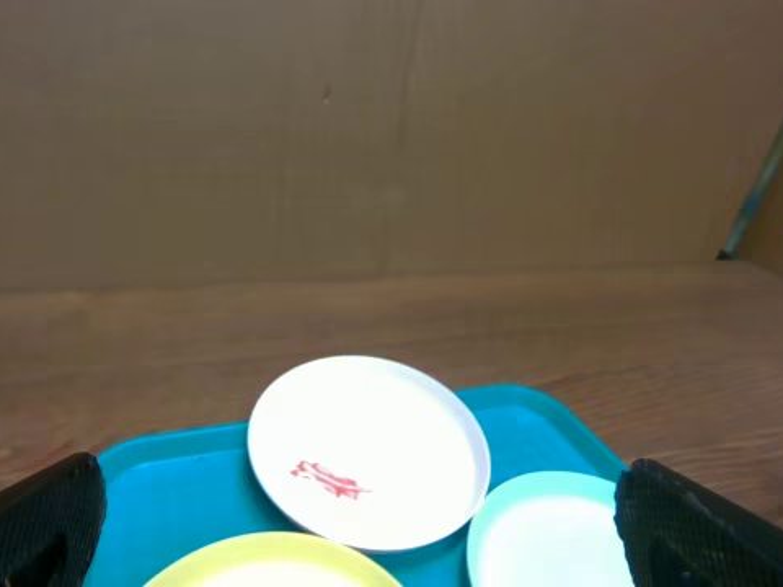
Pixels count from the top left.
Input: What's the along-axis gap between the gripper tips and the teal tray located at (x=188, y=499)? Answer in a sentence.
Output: The gripper's remaining advance to be level with the teal tray located at (x=188, y=499) is 0.198 m.
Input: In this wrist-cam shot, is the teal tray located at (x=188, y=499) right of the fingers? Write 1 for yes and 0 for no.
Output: 0
